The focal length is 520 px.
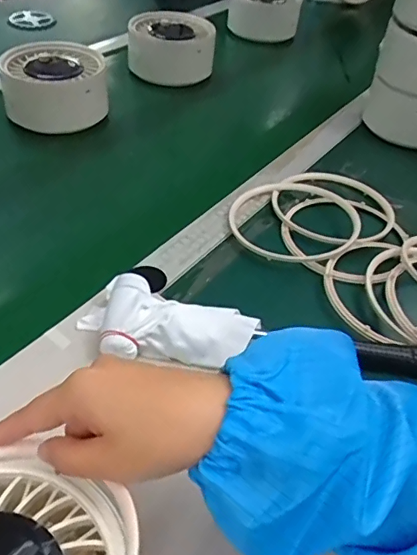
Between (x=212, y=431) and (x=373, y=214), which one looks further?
(x=373, y=214)

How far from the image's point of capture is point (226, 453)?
0.755 ft

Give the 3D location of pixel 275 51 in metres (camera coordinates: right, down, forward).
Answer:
(0.136, -0.460, 1.035)

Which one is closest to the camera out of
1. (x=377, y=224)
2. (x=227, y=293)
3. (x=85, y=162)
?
(x=227, y=293)

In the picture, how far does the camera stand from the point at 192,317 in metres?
0.422

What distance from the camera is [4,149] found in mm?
798

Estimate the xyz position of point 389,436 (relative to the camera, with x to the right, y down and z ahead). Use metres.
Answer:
(0.091, 0.080, 0.266)

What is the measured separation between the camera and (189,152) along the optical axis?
3.162ft

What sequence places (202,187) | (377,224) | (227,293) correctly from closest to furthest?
(227,293), (377,224), (202,187)

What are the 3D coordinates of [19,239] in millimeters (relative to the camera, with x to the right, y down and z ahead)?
(-328, -67, 884)

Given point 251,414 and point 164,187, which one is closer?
point 251,414

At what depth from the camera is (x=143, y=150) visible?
84.9 cm

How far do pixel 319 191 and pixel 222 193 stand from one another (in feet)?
2.000

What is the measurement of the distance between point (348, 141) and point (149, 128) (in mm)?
334

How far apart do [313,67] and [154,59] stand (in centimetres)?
53.6

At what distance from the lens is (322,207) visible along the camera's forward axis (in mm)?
593

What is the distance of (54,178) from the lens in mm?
832

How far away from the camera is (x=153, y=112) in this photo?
854mm

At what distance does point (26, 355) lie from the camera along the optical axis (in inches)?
16.28

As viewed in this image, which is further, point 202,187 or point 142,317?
point 202,187

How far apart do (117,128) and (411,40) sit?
1.401 feet

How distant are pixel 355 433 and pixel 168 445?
82 mm

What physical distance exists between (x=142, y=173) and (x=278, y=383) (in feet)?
2.165
